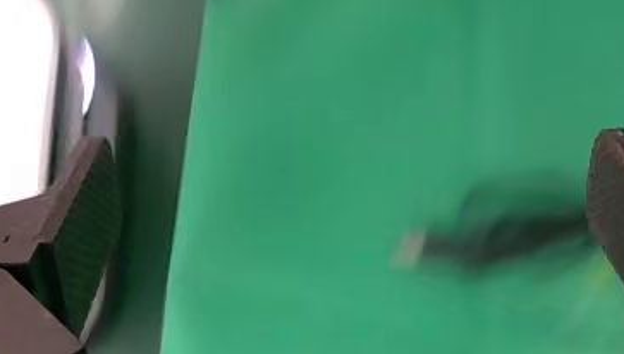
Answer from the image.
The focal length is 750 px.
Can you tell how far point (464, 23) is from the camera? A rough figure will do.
39 cm or so.

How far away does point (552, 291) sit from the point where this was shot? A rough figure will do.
37 cm.

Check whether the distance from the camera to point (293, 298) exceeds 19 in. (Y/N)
N

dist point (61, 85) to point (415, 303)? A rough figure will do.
Approximately 21 cm.

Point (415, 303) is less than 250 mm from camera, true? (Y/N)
N

